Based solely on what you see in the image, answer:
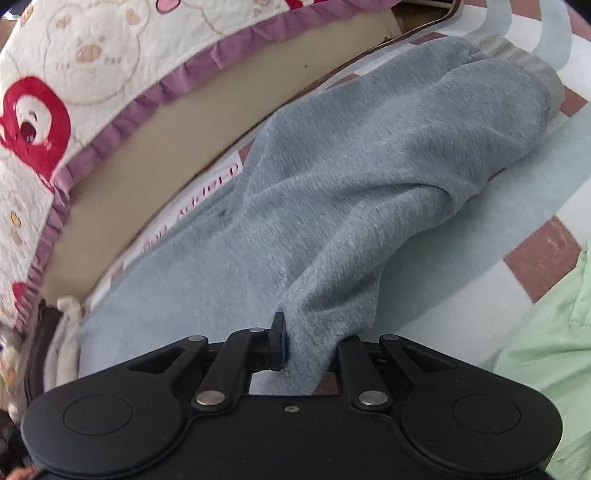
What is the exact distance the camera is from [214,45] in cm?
31.8

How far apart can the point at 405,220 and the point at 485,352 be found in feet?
0.38

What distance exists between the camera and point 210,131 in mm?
457

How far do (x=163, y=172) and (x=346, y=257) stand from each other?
0.49 m

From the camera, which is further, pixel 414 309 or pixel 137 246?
pixel 137 246

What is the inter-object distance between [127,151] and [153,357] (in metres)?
0.50

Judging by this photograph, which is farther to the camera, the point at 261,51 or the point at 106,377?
the point at 261,51

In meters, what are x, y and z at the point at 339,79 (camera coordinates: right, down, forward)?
(0.074, -0.312, 0.409)

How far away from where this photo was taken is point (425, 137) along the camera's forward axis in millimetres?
137

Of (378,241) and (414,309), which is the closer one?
(378,241)

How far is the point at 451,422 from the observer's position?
0.145ft

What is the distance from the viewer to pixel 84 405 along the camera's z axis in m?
0.04

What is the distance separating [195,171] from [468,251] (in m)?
0.49

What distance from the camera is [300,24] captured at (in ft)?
1.13

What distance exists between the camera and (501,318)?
153 millimetres

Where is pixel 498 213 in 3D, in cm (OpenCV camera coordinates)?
(17.0, -3.6, 18.4)

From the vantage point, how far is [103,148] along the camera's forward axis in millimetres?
384
